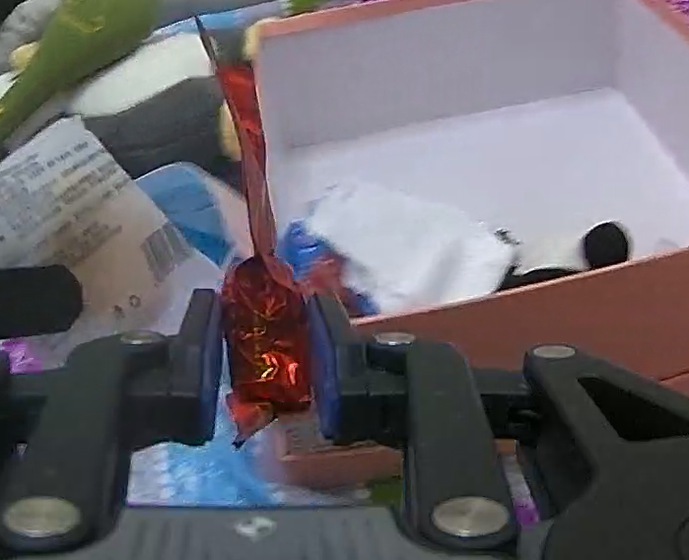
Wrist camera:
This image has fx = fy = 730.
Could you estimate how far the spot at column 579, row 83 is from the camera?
Somewhere near 60.9 centimeters.
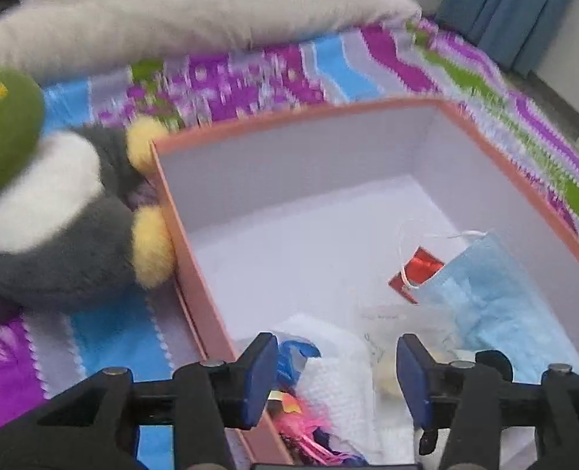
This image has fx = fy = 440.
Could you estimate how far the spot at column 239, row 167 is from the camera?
Somewhere near 39.3 centimeters.
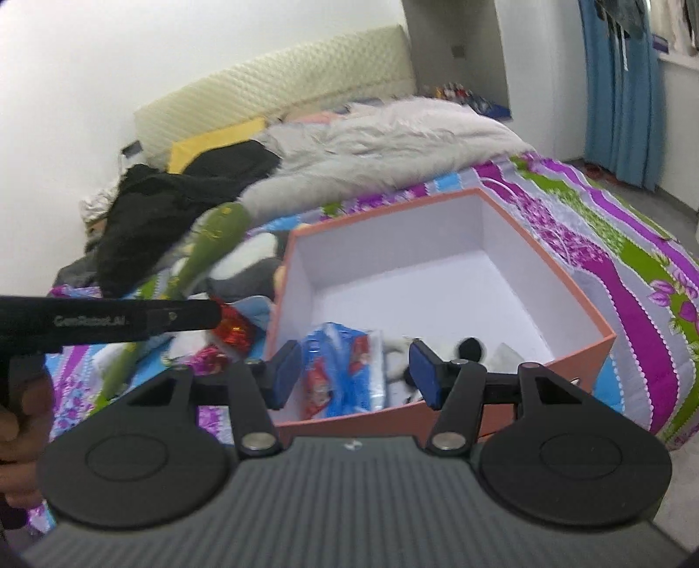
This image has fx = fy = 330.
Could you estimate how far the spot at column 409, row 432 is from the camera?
Somewhere near 23.5 centimeters.
